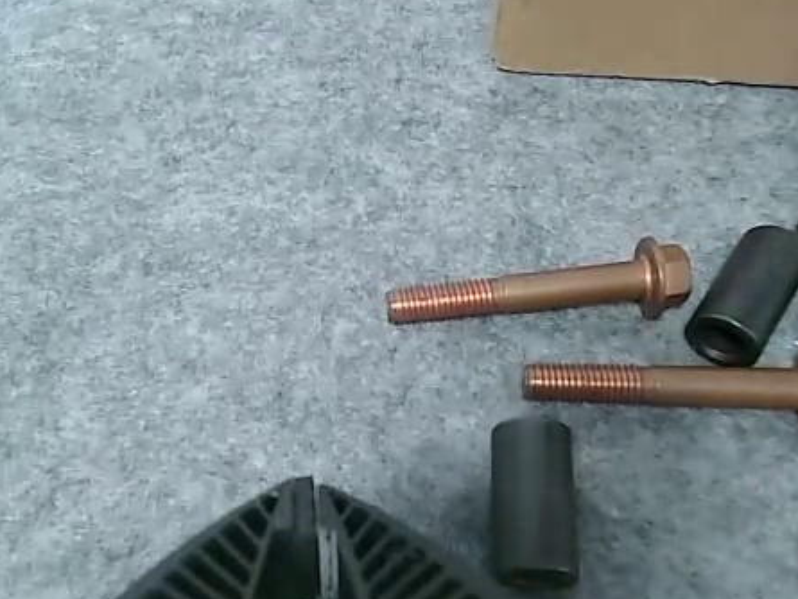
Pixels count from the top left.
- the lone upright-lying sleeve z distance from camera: 141 millimetres.
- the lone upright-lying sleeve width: 15 millimetres.
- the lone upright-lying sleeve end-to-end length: 29 millimetres.
